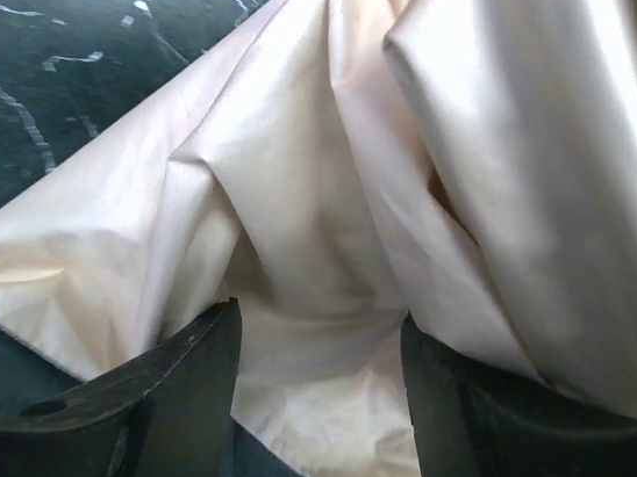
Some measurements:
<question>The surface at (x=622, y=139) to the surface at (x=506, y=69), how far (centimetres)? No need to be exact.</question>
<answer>2</answer>
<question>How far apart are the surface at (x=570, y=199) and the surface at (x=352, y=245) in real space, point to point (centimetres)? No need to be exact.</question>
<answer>7</answer>
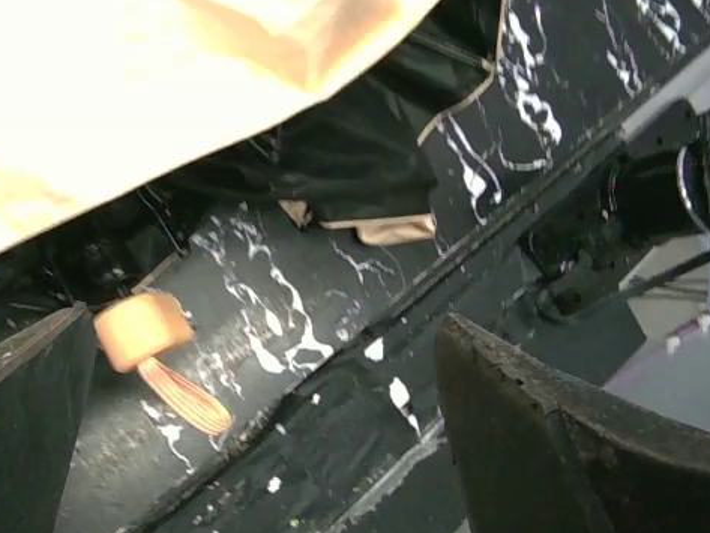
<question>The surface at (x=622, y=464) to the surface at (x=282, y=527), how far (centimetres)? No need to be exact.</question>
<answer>30</answer>
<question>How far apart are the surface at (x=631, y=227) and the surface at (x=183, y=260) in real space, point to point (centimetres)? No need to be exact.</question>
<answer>30</answer>
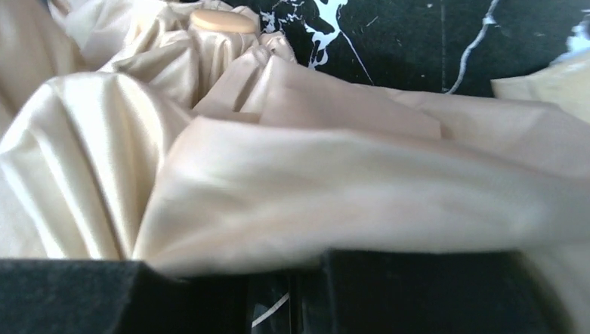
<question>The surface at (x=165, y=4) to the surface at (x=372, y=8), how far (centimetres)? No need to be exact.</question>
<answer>8</answer>
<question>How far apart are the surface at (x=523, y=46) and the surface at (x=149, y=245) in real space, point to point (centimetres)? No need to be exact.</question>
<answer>13</answer>
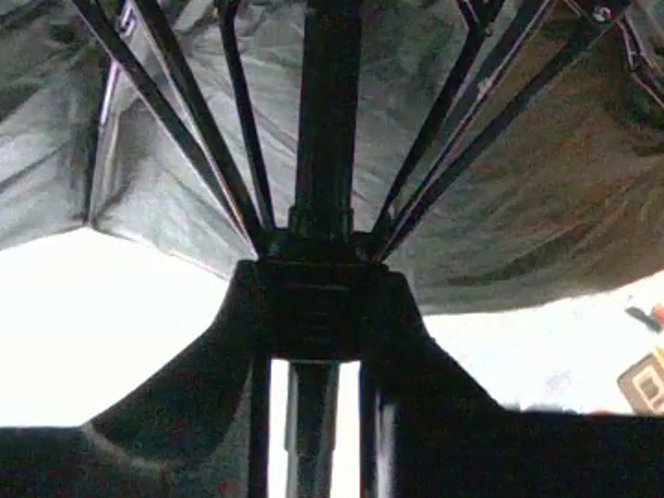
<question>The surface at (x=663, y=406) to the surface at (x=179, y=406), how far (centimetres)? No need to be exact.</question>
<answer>47</answer>
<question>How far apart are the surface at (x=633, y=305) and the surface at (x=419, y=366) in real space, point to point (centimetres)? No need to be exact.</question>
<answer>49</answer>
